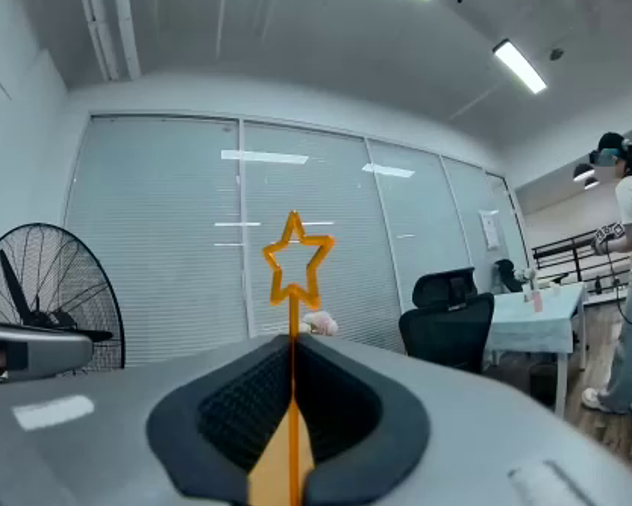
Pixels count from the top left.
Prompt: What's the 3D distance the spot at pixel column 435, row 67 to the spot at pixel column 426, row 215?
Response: 2003 mm

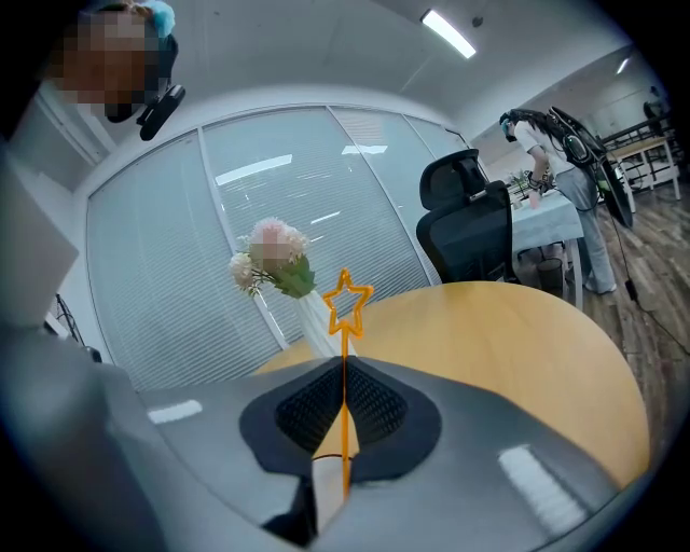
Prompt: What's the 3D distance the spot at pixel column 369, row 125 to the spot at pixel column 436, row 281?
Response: 1591 mm

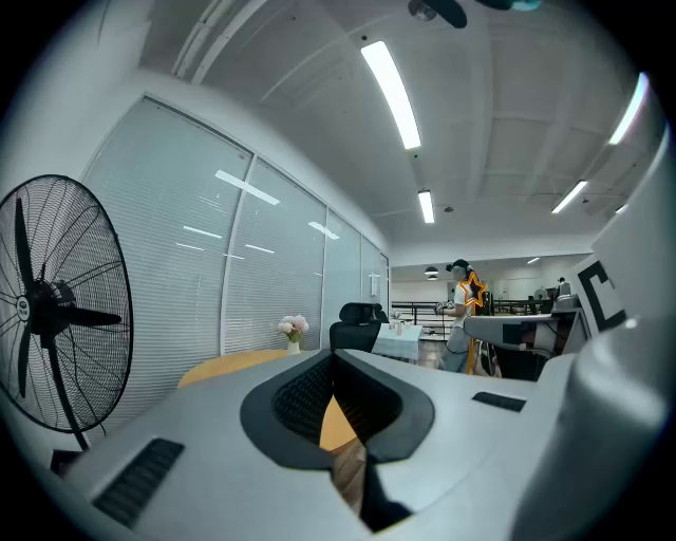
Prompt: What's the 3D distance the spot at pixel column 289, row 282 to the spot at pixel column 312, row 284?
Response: 315 mm

